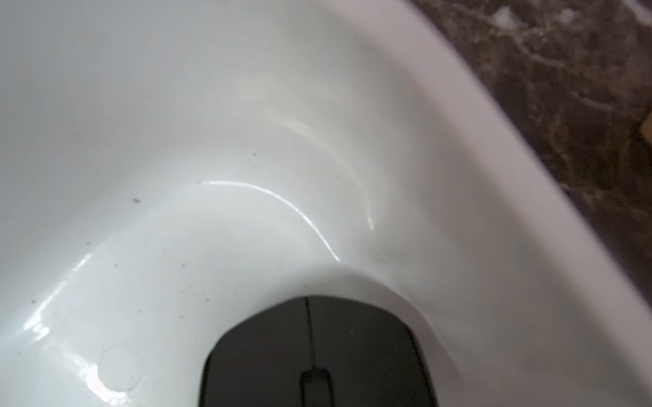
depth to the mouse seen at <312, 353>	79 mm
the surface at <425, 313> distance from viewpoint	105 mm
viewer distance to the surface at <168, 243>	99 mm
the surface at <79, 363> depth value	94 mm
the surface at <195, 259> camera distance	99 mm
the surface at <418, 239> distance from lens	107 mm
